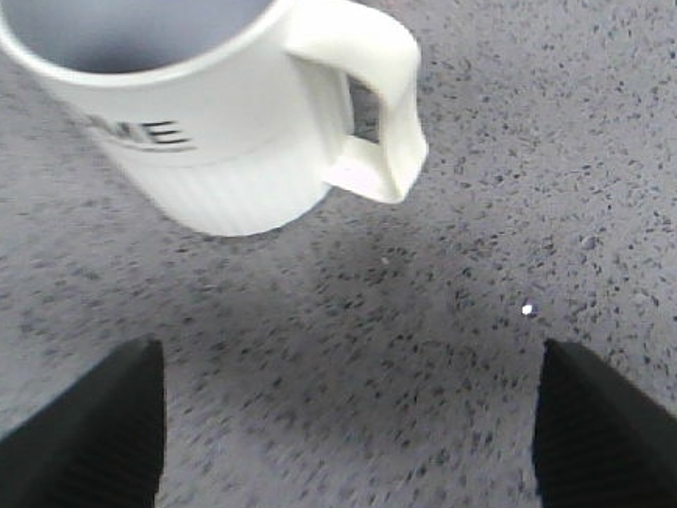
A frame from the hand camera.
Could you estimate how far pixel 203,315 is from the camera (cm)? 25.1
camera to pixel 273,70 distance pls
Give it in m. 0.182
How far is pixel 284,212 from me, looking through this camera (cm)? 24.8
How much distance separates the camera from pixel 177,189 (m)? 0.221
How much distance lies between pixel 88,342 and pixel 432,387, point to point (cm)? 11.2
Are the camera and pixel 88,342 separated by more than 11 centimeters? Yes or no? Yes
